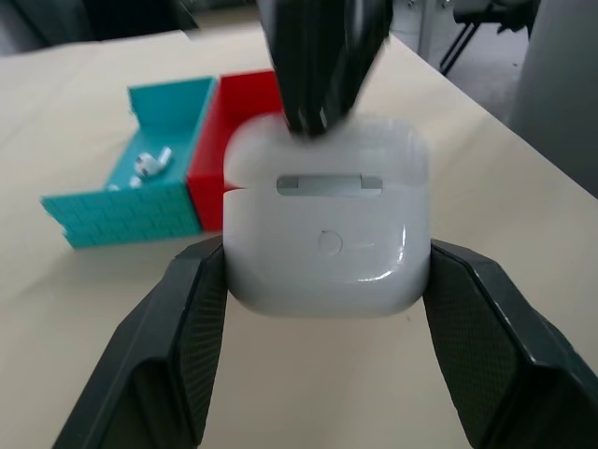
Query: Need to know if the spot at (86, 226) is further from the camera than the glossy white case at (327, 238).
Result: Yep.
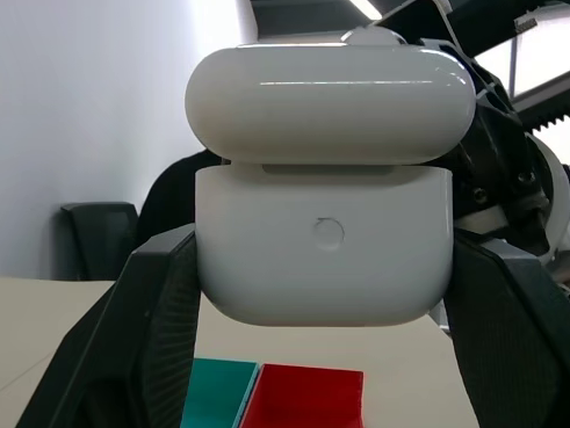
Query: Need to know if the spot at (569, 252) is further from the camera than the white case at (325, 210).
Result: Yep.
